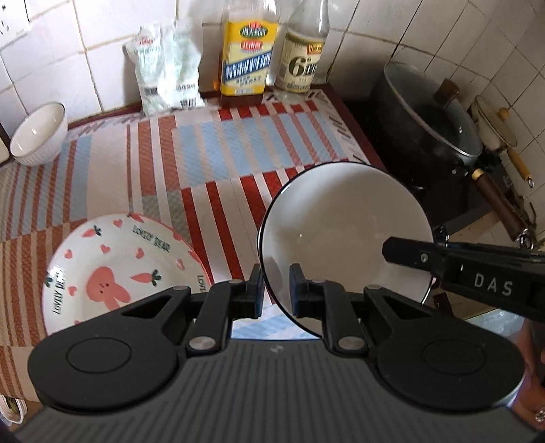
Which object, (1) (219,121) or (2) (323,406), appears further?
(1) (219,121)

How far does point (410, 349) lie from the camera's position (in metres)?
0.053

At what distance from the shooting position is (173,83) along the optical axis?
1.079ft

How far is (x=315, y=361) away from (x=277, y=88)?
17.28 inches

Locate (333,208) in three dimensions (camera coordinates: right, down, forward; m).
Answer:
(0.040, -0.004, 0.173)

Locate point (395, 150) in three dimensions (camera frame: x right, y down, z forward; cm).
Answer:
(21.2, -11.3, 40.6)

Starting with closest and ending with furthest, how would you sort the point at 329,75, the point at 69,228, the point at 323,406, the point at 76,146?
the point at 323,406
the point at 69,228
the point at 76,146
the point at 329,75

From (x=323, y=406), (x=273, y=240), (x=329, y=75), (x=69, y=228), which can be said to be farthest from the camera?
(x=329, y=75)

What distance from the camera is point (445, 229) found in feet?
1.497

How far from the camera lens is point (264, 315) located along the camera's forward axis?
0.893ft

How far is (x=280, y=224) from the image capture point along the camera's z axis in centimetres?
15.7

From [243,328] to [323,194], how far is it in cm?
18.1

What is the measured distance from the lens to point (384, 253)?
16.3cm

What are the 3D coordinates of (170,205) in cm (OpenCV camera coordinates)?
(-13.3, -1.1, 30.6)

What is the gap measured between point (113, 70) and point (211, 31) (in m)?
0.168

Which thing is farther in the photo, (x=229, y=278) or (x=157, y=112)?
(x=157, y=112)

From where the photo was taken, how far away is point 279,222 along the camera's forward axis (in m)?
0.156

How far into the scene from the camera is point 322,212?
0.561 feet

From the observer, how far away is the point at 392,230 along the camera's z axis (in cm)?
17.0

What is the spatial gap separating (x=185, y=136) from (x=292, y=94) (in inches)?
7.72

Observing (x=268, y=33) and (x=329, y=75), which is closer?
(x=268, y=33)

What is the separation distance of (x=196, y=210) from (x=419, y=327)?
29.0cm

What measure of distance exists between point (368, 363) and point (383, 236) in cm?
13.2
